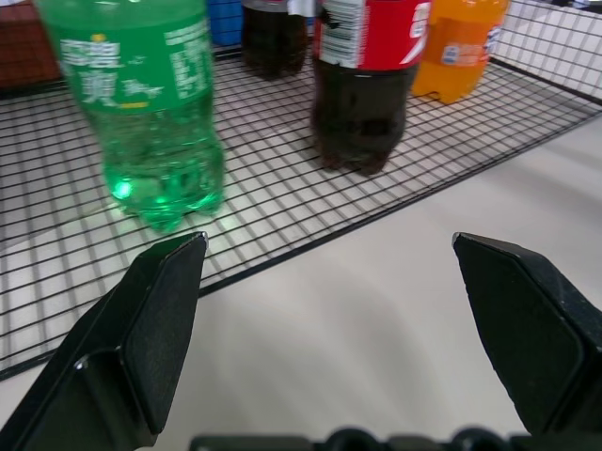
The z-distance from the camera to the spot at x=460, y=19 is 26 centimeters.
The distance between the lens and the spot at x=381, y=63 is 18 centimeters.
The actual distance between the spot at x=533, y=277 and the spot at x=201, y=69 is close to 14 centimeters.
